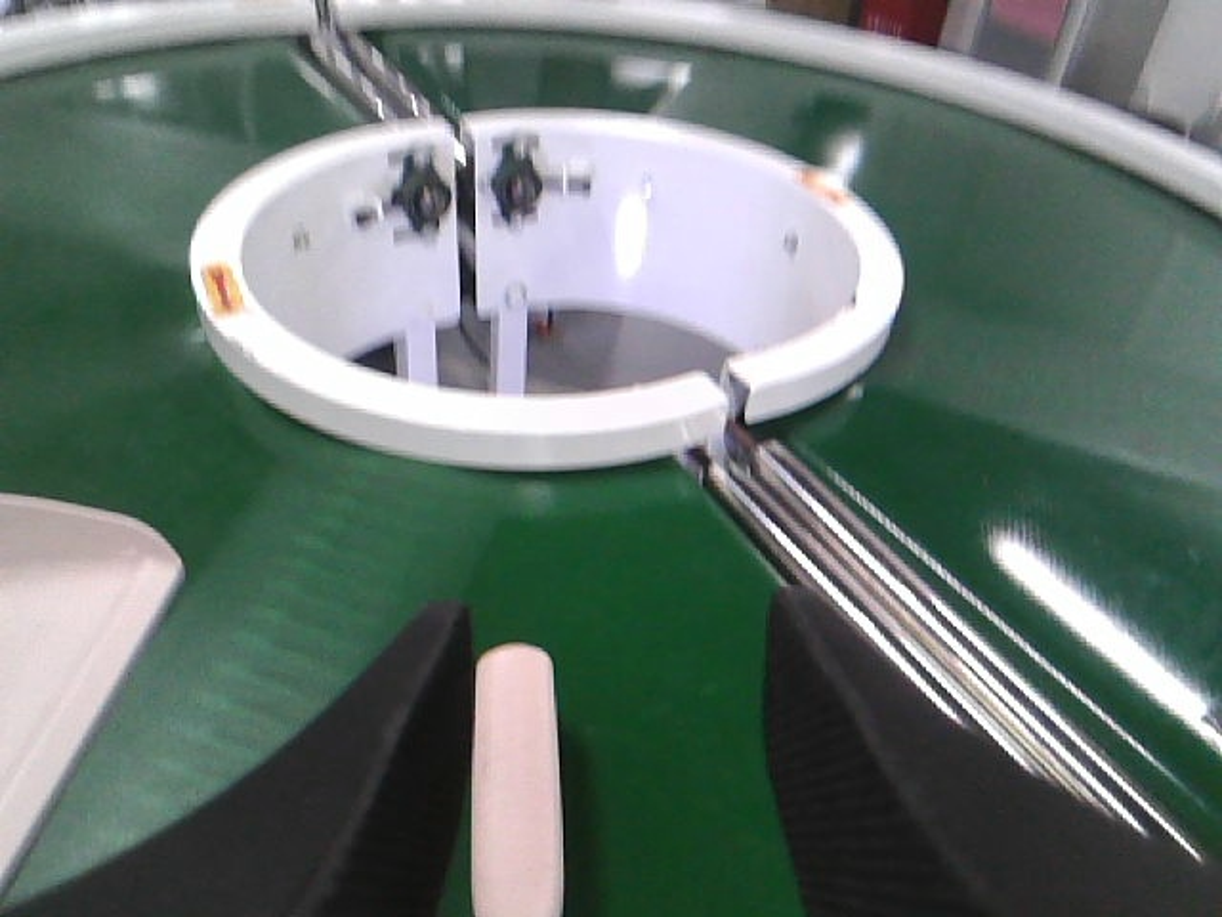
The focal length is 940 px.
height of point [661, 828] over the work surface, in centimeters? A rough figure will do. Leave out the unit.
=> 0
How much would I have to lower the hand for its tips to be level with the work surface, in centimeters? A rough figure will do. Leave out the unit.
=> 34
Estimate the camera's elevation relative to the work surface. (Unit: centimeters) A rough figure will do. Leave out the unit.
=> 44
